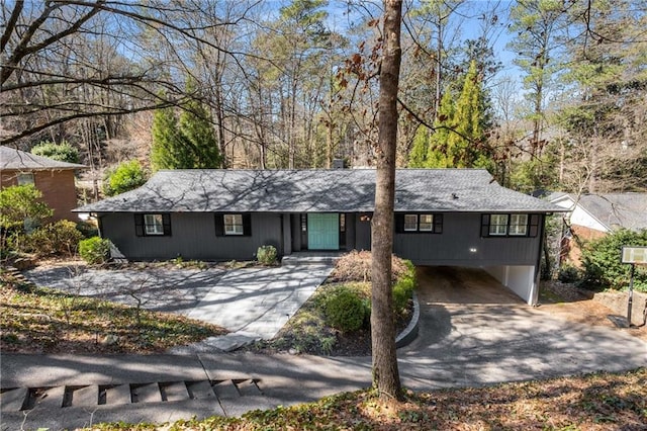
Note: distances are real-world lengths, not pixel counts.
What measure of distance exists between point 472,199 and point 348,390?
9412 mm

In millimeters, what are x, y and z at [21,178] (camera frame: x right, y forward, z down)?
(-14525, 17203, -1776)

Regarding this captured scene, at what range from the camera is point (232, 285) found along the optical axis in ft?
39.0

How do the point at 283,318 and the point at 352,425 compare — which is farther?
the point at 283,318

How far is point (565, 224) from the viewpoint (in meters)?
14.6

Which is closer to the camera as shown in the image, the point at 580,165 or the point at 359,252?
the point at 359,252

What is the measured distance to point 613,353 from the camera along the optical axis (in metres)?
9.53

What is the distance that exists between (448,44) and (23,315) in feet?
81.5

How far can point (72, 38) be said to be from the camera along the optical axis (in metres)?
8.38

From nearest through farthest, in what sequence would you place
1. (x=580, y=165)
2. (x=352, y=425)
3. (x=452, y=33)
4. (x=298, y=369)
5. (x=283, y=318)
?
(x=352, y=425) → (x=298, y=369) → (x=283, y=318) → (x=580, y=165) → (x=452, y=33)

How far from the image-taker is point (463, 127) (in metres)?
19.2

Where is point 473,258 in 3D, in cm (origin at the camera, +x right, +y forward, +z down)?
(560, 1334, 160)

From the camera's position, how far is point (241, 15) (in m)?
6.53

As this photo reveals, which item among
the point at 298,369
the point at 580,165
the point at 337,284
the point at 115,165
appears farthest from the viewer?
the point at 115,165

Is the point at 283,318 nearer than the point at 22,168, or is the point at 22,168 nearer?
the point at 283,318

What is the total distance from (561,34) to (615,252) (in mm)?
11813

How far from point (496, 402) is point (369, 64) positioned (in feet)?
16.3

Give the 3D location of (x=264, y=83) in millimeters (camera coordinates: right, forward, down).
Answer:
(-3780, 22844, -8432)

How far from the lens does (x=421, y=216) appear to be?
43.9 feet

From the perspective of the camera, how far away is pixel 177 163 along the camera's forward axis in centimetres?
2216

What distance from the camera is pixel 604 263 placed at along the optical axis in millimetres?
13492

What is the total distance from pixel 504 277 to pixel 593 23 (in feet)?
34.7

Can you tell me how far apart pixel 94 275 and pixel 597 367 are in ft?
50.6
